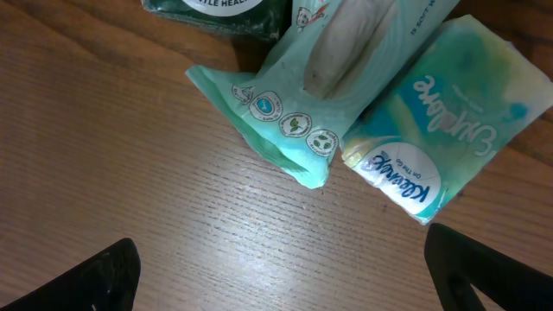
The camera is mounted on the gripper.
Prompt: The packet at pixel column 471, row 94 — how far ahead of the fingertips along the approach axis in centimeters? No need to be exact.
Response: 4

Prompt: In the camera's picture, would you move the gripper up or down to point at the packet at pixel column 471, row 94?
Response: up

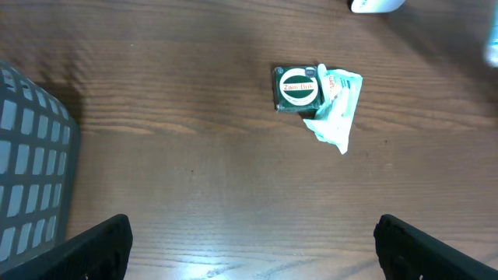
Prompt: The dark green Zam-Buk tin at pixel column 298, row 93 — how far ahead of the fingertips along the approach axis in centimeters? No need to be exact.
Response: 28

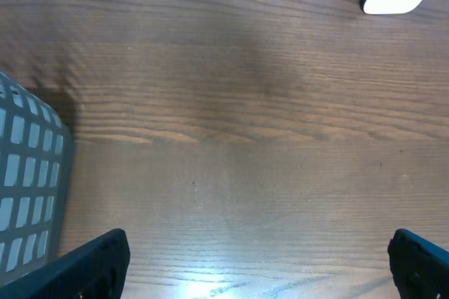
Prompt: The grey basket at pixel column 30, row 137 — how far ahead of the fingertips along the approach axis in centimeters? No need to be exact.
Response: 16

